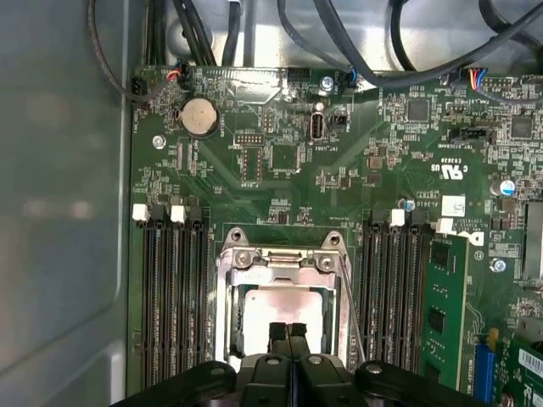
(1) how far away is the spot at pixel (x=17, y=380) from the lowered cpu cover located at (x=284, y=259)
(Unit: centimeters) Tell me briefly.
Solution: Around 12.4 centimeters, point to point.
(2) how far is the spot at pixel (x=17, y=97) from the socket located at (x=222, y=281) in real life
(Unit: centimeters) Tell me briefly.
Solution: I get 12.6 centimeters.
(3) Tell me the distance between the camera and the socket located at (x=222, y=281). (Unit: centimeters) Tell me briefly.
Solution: The depth is 19.2 centimeters.
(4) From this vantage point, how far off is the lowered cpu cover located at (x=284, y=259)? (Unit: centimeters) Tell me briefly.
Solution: 18.7 centimeters from the camera.
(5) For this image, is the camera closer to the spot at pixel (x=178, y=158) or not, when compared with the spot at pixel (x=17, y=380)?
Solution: No
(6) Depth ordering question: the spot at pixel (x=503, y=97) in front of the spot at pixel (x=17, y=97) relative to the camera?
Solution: No
